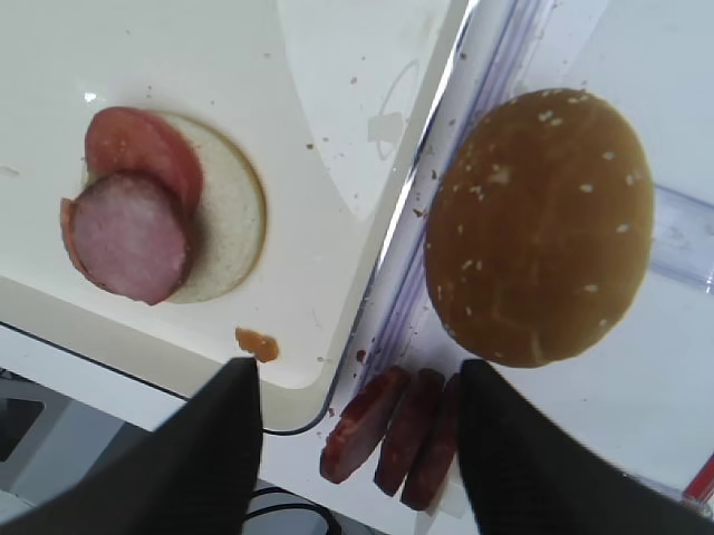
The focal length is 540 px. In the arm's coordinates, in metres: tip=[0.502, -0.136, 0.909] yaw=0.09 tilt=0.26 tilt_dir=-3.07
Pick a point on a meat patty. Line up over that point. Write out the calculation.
Meat patty: at (125, 229)
Spot straight below the gripper: (419, 260)
Gap right in the picture ≈ -0.128 m
Gap up in the picture ≈ -0.004 m
Picture right, in the arm's axes = (cos(yaw), sin(yaw)) = (cos(0.09), sin(0.09)) = (0.996, 0.090)
Picture up, in the arm's axes = (-sin(yaw), cos(yaw)) = (-0.090, 0.996)
Move = gap right · picture right + gap up · picture up = -0.128 · (0.996, 0.090) + (-0.004) · (-0.090, 0.996) = (-0.127, -0.016) m
New position = tip + move = (0.502, -0.136) + (-0.127, -0.016) = (0.375, -0.152) m
Distance to move = √((-0.127)² + (-0.016)²) = 0.128 m
Already lined up (within 0.02 m)? 0.128 ≥ 0.02, so no
